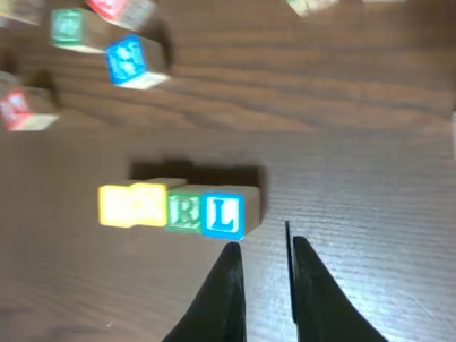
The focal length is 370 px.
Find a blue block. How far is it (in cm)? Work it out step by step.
Pixel: (222, 204)
Edge pixels: (222, 193), (222, 239)
Size in the image = 239 - 193 = 46 px
Real size: about 3.1 cm
Depth = focal length * real size / size in the image = 370 * 3.1 / 46 = 24.9 cm
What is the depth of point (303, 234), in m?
0.254
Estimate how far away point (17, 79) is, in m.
0.357
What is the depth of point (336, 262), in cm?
24.6
